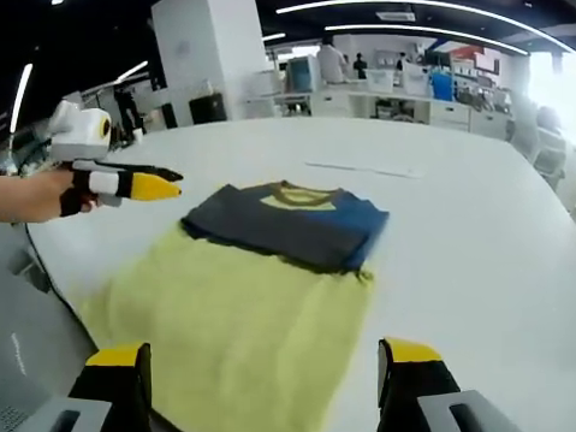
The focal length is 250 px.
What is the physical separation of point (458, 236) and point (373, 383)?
0.268 metres

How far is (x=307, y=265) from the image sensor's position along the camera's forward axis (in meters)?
0.320

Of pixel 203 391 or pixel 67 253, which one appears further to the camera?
pixel 67 253

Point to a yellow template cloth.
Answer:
(238, 342)

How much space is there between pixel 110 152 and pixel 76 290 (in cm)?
156.5

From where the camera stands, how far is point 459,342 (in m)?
0.193

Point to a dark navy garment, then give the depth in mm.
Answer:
(286,224), 399 mm

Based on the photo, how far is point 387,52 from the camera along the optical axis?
6218 millimetres

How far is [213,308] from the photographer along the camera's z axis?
0.273 metres

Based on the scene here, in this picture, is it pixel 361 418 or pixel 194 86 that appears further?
pixel 194 86

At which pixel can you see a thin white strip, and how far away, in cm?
(364, 169), 57.1 cm

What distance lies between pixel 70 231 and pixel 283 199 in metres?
0.583

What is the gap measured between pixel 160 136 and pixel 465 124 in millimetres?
2432

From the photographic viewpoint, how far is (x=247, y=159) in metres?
0.720

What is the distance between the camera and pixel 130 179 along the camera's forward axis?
0.671 ft

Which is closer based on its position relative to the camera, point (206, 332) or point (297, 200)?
point (206, 332)

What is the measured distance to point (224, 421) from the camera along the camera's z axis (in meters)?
0.159

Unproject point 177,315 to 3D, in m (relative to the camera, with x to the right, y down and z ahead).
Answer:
(-0.130, 0.118, 0.265)

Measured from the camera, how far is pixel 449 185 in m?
0.468

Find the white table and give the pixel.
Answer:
[485, 258]

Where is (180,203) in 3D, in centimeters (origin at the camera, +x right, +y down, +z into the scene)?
(-23.6, -2.9, 52.9)
